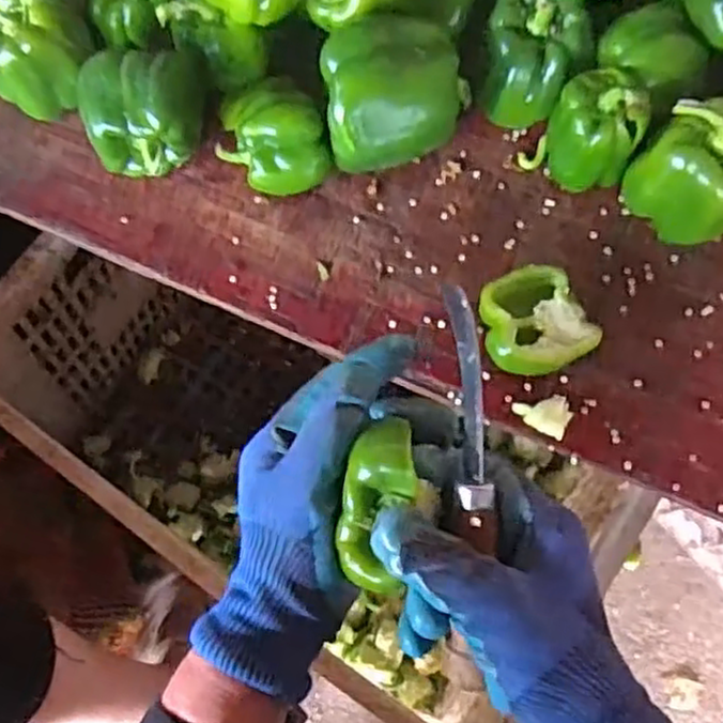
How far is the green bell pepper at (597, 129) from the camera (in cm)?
51.1
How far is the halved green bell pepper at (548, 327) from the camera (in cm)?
50.8
